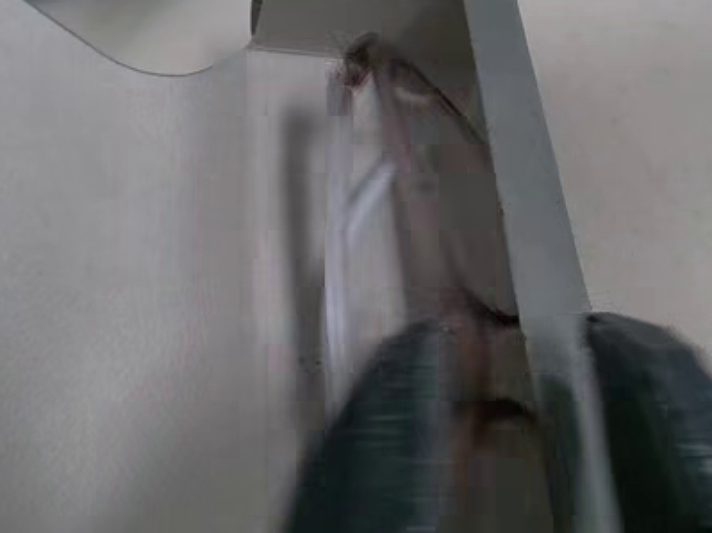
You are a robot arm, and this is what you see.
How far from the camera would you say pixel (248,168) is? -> 14.8 cm
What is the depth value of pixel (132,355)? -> 12.0 cm
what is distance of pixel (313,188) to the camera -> 14.4 cm
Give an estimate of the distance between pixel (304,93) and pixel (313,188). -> 2.3 cm
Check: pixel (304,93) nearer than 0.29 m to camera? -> Yep
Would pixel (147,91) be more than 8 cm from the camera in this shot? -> Yep
